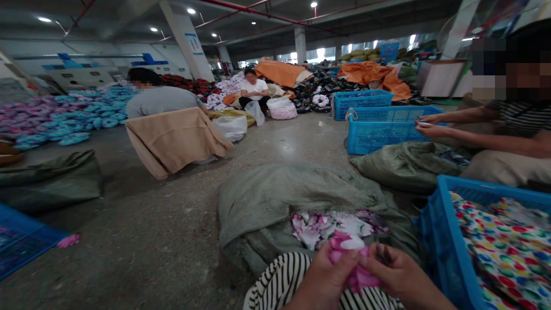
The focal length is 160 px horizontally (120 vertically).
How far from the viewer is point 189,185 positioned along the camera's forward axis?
135.1 centimetres

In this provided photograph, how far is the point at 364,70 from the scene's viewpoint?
9.540ft

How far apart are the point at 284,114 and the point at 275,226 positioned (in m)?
1.992

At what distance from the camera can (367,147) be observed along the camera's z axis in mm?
1372

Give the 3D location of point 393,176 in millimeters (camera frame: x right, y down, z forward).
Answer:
(671, 163, 912)

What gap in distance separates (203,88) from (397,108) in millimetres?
4205

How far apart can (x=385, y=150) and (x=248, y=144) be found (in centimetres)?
130.5

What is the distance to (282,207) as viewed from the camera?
0.804 meters

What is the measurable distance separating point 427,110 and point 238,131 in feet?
6.215

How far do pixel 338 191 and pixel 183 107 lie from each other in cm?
125.2

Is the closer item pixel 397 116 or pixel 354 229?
pixel 354 229

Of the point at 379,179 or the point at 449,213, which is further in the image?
the point at 379,179

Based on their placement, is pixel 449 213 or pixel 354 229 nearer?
pixel 449 213

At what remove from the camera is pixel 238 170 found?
4.735 ft

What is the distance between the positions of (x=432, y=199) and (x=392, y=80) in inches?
128.21

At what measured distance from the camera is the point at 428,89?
86.82 inches

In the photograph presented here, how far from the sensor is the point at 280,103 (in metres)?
2.385

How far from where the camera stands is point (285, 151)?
1.627m

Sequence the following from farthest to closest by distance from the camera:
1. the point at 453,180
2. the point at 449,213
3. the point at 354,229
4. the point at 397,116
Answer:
the point at 397,116
the point at 354,229
the point at 453,180
the point at 449,213

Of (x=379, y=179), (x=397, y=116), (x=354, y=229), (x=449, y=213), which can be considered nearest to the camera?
(x=449, y=213)

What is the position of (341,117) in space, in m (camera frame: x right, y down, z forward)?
(0.959, -0.718, 2.226)

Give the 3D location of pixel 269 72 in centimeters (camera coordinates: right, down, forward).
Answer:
(-13.2, -219.4, 305.1)

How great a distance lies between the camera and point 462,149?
2.821ft
